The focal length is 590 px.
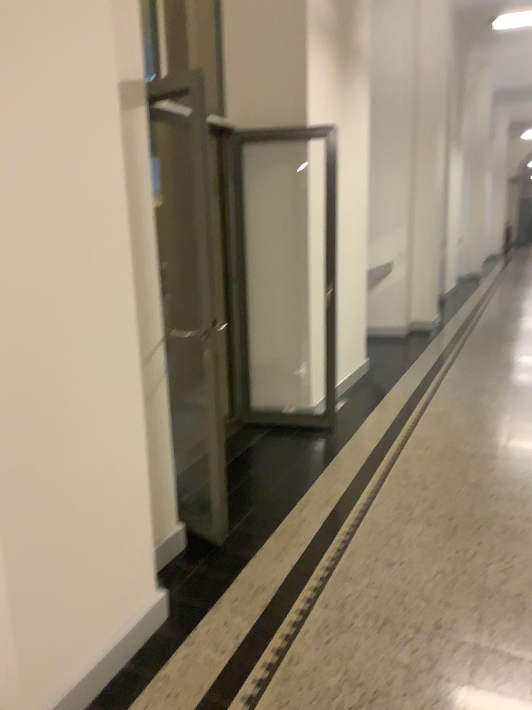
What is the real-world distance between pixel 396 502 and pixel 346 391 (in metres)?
1.67

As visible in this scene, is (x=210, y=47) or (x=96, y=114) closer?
(x=96, y=114)

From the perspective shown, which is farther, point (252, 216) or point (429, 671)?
point (252, 216)

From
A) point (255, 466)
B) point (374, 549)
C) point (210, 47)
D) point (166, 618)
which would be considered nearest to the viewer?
point (166, 618)

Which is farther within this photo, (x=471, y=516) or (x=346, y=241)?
(x=346, y=241)

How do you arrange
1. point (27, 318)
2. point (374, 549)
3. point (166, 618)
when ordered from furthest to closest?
point (374, 549), point (166, 618), point (27, 318)

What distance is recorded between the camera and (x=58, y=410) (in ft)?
5.79

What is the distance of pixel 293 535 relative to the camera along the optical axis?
294 centimetres

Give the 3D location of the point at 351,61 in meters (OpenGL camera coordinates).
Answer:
(0.64, 2.12, -4.36)

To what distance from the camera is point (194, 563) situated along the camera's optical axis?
2725 millimetres

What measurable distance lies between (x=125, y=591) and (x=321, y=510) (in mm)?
1336

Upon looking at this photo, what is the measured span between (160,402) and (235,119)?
2460 mm

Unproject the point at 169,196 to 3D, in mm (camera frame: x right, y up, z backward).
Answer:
(-465, 729, -2855)

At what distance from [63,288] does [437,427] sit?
333cm

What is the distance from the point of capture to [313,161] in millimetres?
3963

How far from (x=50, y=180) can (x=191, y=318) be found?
3.53 feet

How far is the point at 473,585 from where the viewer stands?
2527mm

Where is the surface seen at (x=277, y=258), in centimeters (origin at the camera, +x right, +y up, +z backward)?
(9, 65, -429)

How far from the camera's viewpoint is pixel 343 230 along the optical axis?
14.7 ft

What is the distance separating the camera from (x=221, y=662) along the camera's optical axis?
2059mm

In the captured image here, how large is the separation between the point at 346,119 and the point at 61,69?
10.6 feet

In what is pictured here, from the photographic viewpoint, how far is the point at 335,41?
4.40 metres

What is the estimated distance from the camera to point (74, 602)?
189cm
